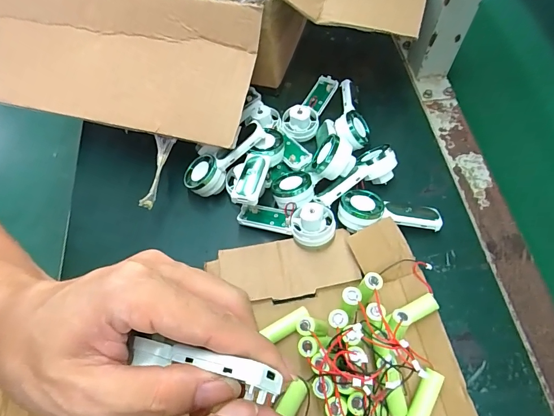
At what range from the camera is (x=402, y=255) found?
32.2 centimetres

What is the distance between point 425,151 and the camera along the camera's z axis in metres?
0.39

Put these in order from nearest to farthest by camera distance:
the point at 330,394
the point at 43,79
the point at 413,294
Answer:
the point at 330,394
the point at 413,294
the point at 43,79

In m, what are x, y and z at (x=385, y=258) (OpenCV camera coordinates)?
(0.095, 0.044, 0.322)

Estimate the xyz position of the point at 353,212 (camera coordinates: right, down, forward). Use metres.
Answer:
(0.068, 0.004, 0.325)

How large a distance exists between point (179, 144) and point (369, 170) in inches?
7.85

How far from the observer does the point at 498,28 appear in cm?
51.0

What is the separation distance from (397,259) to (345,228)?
0.171 ft

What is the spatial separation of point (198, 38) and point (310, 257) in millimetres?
240

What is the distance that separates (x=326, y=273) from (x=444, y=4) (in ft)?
0.93

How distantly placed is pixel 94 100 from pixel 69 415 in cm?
29.8

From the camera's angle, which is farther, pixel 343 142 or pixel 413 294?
pixel 343 142

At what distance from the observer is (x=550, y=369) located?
29.2 cm

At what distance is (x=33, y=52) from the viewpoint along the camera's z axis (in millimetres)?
394

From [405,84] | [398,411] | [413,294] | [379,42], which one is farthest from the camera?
[379,42]

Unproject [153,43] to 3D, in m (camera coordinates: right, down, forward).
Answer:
(-0.126, -0.167, 0.375)

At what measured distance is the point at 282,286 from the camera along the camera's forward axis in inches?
12.92

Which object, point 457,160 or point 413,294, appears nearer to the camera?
point 413,294

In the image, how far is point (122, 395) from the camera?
0.520ft

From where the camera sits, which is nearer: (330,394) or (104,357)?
(104,357)

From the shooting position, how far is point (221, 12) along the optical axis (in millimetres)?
353

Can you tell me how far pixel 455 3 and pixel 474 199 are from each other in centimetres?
19.1

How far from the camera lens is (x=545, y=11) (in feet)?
1.61
